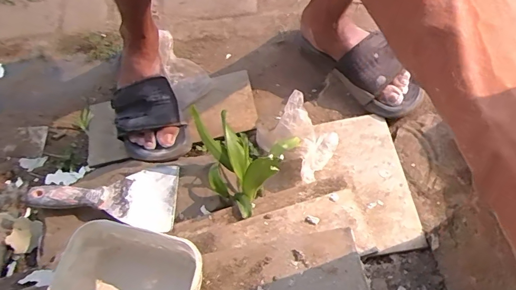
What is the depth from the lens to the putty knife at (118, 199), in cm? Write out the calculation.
Edge pixels: (24, 199), (176, 199)
Real span across the line of sight ~ 21.3 cm
Apparent span = 176 - 24 = 152 px
Focal length ~ 410 px
Distance from the camera = focal length * real span / apparent span = 410 * 21.3 / 152 = 57.5 cm
